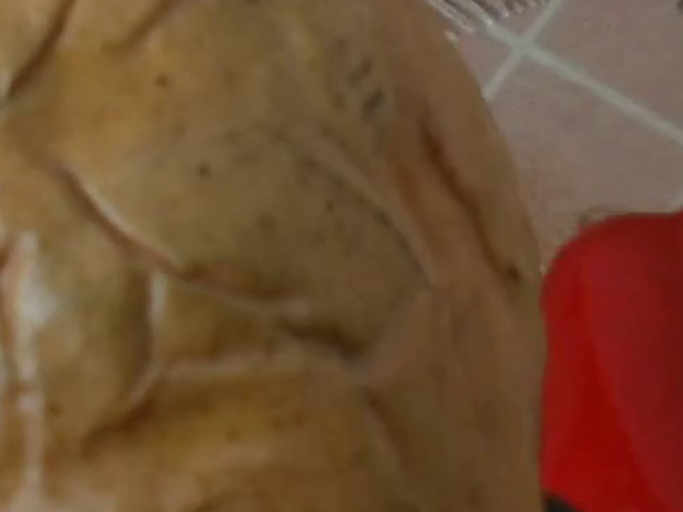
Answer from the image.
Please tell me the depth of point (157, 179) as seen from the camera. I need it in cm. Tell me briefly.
From the lens, point (157, 179) is about 8.0 cm away.
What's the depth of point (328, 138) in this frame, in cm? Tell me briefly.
Point (328, 138) is at a depth of 8.7 cm.
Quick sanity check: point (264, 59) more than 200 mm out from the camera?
No
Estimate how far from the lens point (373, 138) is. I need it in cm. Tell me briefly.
The estimated depth of point (373, 138) from the camera is 9.0 cm.
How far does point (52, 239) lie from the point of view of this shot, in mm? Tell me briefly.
The z-distance from the camera to point (52, 239) is 79 mm.
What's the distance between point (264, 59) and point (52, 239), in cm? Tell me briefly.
The direct distance between point (264, 59) and point (52, 239) works out to 1.9 cm.
